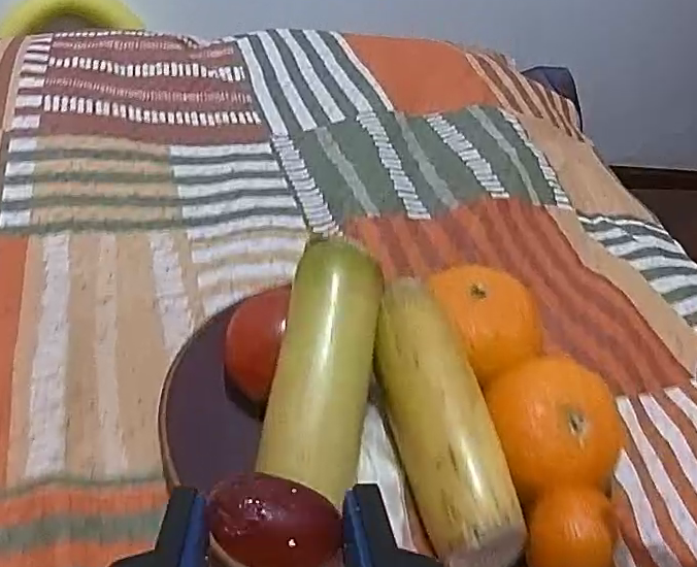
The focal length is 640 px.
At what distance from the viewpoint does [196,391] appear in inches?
9.80

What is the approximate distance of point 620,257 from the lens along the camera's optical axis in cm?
43.7

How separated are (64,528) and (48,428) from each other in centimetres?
5.0

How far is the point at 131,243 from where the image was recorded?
1.202 feet

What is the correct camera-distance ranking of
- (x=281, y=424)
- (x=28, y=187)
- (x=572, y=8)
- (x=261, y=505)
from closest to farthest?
(x=261, y=505), (x=281, y=424), (x=28, y=187), (x=572, y=8)

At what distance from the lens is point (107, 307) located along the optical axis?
1.034ft

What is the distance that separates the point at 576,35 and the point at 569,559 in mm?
1649

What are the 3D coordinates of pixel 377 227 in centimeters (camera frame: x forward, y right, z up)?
(40.7, 1.9, 3.6)

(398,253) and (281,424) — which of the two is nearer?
(281,424)

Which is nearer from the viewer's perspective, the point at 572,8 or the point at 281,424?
the point at 281,424

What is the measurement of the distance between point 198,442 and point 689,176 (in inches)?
88.72

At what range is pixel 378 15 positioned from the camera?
1353 millimetres

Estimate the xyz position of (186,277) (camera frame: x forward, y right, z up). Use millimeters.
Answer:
(349, -91, 4)

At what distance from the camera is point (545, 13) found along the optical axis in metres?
1.477

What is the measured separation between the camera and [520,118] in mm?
543

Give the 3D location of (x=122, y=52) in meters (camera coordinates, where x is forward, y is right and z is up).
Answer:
(0.517, -0.197, 0.212)

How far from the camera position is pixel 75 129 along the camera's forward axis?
0.423 m

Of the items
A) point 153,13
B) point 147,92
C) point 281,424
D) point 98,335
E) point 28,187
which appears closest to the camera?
point 281,424

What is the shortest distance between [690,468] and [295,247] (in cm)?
25.9

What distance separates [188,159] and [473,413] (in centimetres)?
31.1

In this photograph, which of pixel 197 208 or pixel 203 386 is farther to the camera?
pixel 197 208

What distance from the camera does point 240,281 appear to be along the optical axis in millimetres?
352

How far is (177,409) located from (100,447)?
36 mm
